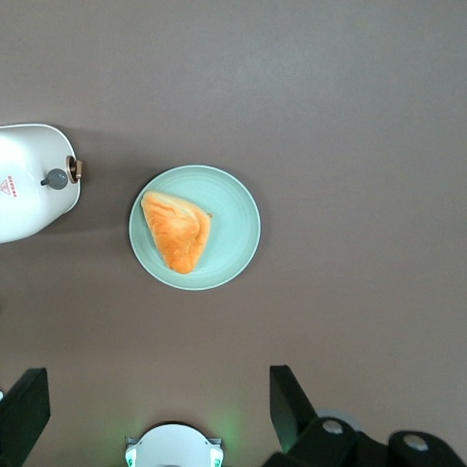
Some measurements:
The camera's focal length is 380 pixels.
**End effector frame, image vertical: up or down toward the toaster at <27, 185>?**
up

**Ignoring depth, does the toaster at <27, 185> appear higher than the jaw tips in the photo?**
yes

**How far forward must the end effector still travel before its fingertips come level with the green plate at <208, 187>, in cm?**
41.7 cm

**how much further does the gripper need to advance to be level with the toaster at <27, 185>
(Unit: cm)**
27.0 cm

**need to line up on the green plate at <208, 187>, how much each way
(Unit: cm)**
4.1 cm right, 7.1 cm up

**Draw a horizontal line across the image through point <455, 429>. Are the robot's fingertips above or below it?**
above

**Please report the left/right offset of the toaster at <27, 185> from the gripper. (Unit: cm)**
16.7 cm left

